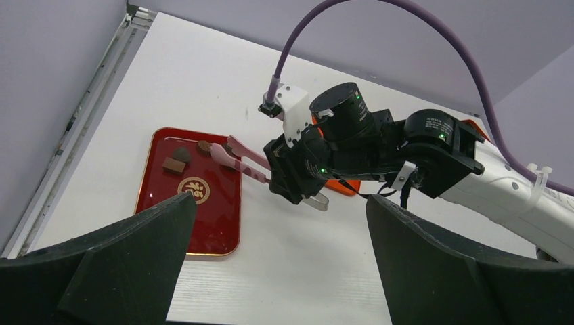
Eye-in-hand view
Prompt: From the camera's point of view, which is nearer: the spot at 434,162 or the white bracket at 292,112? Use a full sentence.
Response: Of the white bracket at 292,112 and the spot at 434,162, the one nearer the lens is the spot at 434,162.

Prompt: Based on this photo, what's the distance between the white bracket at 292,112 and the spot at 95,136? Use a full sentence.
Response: From the white bracket at 292,112 to the spot at 95,136 it is 381 millimetres.

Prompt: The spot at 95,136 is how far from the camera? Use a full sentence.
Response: The spot at 95,136 sits 519 millimetres from the camera.

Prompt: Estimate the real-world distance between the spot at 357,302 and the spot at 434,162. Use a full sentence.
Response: Measured point to point, the spot at 357,302 and the spot at 434,162 are 349 millimetres apart.

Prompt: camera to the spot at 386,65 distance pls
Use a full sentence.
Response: The spot at 386,65 is at a depth of 899 millimetres.

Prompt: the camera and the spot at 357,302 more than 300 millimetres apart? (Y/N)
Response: Y

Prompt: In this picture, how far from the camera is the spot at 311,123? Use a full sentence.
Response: Along the camera's viewing axis, the spot at 311,123 is 402 millimetres out.

